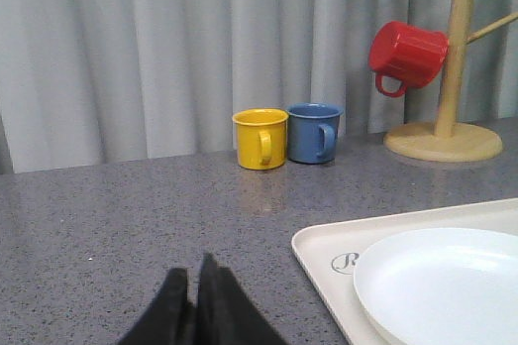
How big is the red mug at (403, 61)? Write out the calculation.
Actual span ≈ 9.2 cm
Edge pixels: (369, 52), (438, 70)
Apparent span = √((438 - 369)² + (70 - 52)²) = 71 px
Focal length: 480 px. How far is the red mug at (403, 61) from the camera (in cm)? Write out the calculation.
Distance = focal length × actual span / apparent span = 480 × 9.2 / 71 = 62.2 cm
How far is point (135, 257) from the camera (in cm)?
48.0
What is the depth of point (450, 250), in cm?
43.3
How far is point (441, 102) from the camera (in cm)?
68.2
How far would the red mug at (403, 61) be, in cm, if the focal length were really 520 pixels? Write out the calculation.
Distance = focal length × actual span / apparent span = 520 × 9.2 / 71 = 67.4 cm
